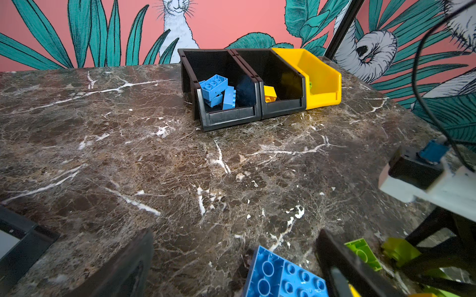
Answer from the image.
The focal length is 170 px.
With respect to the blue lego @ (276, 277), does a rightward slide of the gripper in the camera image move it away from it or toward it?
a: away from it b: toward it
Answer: b
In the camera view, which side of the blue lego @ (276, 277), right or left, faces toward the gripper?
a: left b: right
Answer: a
